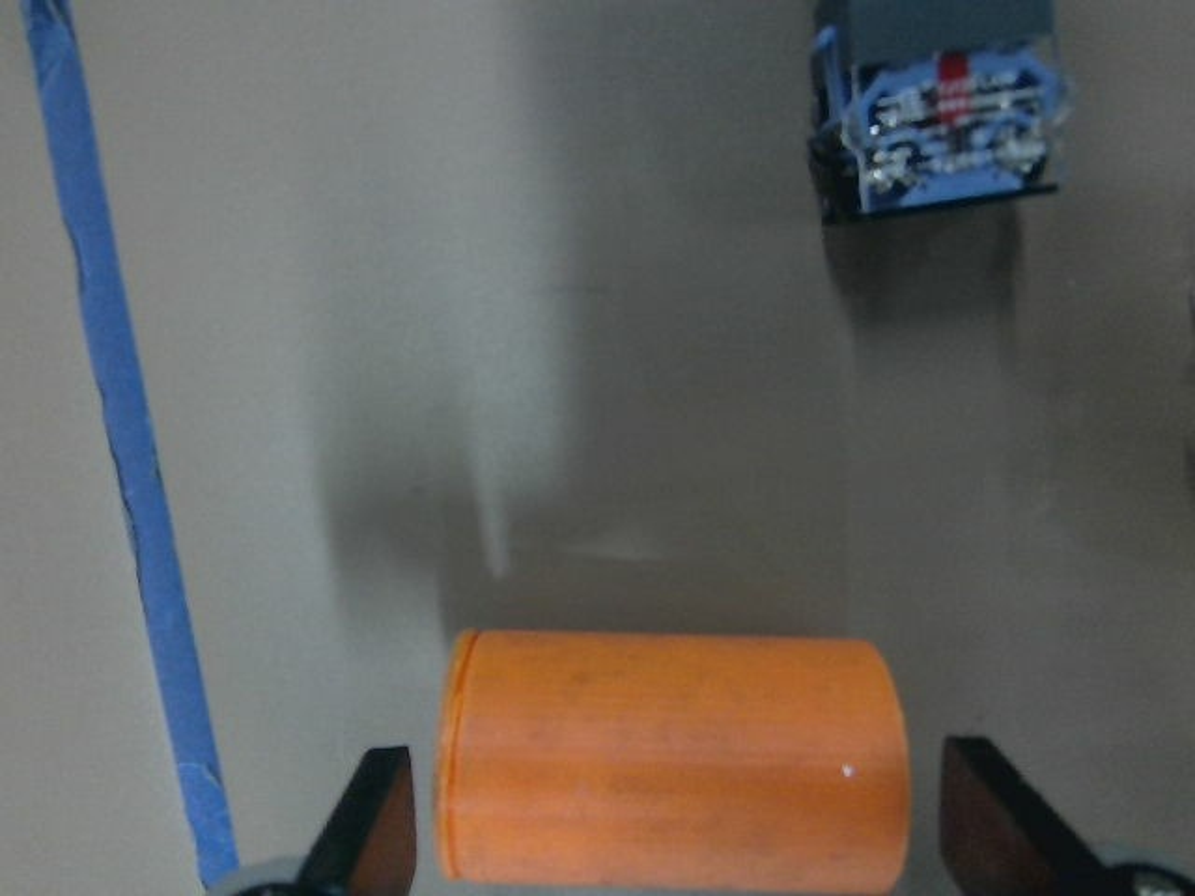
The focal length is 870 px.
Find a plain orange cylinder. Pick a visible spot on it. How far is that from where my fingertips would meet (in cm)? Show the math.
Where the fingertips would meet: pixel (669, 761), depth ~ 16.0 cm
Plain orange cylinder: pixel (671, 747), depth ~ 14.7 cm
Ahead = object depth - fingertip depth = 14.7 - 16.0 = -1.3 cm
Right of the fingertips ~ -0.1 cm
Down from the fingertips ~ -0.7 cm
Distance = sqrt(ahead**2 + right**2 + down**2) = sqrt((-1.3)**2 + (-0.1)**2 + (-0.7)**2) = 1.5 cm
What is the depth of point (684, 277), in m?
0.17
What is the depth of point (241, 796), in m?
0.19
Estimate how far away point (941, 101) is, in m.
0.14
